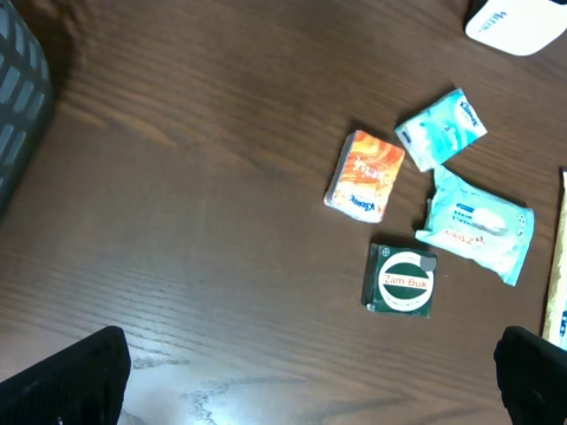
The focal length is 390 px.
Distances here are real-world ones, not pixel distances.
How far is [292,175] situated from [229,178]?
5.8 cm

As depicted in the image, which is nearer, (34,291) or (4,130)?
(4,130)

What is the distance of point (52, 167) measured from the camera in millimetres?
333

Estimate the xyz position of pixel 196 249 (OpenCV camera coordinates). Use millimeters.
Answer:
(-77, 33, 349)

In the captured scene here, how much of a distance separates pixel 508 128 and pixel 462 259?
154 mm

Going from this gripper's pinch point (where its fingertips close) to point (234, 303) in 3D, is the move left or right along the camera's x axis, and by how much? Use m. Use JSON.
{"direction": "left", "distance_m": 0.050}

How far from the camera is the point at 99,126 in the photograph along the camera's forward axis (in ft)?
1.11

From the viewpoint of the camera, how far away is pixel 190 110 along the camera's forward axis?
0.35 meters

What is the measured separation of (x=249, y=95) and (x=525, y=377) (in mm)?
328

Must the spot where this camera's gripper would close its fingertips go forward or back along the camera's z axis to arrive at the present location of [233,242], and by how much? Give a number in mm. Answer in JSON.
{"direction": "forward", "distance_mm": 259}

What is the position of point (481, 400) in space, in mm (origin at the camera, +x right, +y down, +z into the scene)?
(210, 200, 390)

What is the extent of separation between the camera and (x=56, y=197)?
0.33 m

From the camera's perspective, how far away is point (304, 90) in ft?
1.21

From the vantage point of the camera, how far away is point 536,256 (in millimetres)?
405

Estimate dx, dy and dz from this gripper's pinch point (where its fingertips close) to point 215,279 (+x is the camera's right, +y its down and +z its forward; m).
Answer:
(-0.066, 0.026, 0.256)

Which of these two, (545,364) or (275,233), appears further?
(275,233)

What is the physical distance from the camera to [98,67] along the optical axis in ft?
1.12

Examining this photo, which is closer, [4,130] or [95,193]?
[4,130]

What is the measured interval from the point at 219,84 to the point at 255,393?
28.6 centimetres

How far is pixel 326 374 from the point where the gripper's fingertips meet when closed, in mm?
298

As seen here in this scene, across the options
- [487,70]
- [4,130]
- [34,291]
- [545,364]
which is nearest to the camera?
[545,364]

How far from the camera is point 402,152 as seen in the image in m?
0.35

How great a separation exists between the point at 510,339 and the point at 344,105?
1.048 feet

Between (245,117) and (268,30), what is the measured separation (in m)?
0.09

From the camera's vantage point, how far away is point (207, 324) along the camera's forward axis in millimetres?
349

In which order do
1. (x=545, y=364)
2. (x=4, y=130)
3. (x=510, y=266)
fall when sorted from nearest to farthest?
(x=545, y=364), (x=4, y=130), (x=510, y=266)

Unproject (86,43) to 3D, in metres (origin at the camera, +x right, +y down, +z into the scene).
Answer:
(-0.169, -0.146, 0.340)
